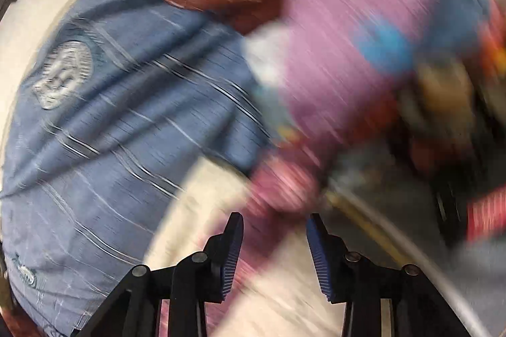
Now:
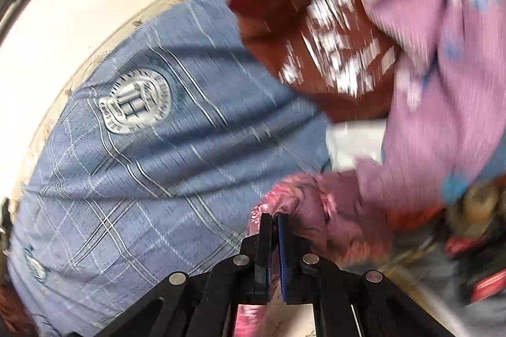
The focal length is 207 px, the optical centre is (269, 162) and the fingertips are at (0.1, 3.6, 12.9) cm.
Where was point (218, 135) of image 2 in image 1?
[130, 78]
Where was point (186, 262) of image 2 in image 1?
[127, 221]
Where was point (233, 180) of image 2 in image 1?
[150, 120]
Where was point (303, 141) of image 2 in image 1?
[219, 63]
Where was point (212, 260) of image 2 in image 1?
[148, 213]
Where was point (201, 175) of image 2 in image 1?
[119, 122]
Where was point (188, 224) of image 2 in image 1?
[119, 178]
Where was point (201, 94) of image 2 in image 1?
[114, 46]
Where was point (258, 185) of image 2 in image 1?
[177, 120]
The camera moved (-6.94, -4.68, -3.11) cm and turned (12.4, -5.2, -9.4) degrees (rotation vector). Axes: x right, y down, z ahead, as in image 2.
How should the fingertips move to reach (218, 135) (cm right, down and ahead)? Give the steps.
In image 1: (130, 78)
Lens distortion: too large to triangulate
Estimated depth ~ 26.1 cm
Right of the camera ~ -6.6 cm
Down from the camera ~ -3.5 cm
From the fingertips = (right, down, depth) - fingertips = (-6.6, -3.5, 26.1) - (0.1, 3.6, 12.9) = (-6.7, -7.1, 13.2) cm
Would closing now pinch that exact spot? no
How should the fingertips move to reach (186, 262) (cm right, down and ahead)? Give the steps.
In image 1: (127, 221)
Lens distortion: too large to triangulate
Estimated depth ~ 26.0 cm
Right of the camera ~ -12.3 cm
Down from the camera ~ 14.7 cm
From the fingertips = (right, down, depth) - fingertips = (-12.3, 14.7, 26.0) - (0.1, 3.6, 12.9) = (-12.4, 11.1, 13.1) cm
Would closing now pinch that exact spot? no
